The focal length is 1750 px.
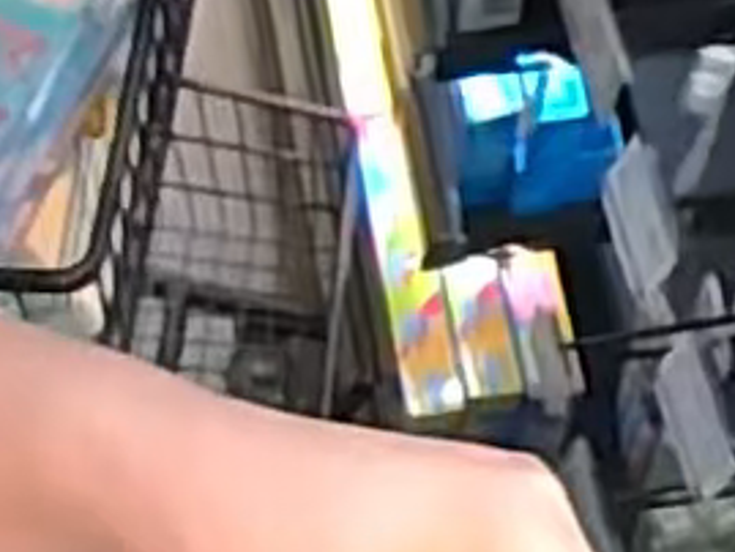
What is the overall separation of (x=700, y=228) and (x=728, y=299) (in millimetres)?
96

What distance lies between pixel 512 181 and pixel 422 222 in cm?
6.9

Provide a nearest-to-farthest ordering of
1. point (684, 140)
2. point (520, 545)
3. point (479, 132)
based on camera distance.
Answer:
point (520, 545), point (684, 140), point (479, 132)

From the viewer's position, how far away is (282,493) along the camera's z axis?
0.353 m

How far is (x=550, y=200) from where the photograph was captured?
3.942 feet

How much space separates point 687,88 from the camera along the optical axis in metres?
0.899

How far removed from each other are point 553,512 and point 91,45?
47.1 cm

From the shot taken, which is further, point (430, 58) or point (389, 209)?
point (389, 209)

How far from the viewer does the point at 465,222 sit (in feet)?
3.941

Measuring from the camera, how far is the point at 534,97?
1054 millimetres

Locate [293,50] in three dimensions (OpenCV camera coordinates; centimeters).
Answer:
(-6.7, -20.6, 159.4)

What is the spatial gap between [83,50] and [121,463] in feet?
1.409

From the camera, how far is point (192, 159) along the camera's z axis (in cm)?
139.0

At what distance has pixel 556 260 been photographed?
122.8 cm

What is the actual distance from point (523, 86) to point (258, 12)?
0.591 m

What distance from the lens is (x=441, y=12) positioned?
38.46 inches

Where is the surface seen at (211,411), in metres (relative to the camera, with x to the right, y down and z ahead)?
(-0.033, 0.029, 0.371)

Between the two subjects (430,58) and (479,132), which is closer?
(430,58)

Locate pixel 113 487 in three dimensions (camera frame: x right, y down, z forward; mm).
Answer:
(-52, 44, 363)

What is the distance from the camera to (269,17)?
1.604 metres

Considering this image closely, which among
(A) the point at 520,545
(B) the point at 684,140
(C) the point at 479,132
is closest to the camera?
(A) the point at 520,545

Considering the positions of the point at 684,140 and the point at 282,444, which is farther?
the point at 684,140

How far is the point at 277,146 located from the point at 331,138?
4.3cm
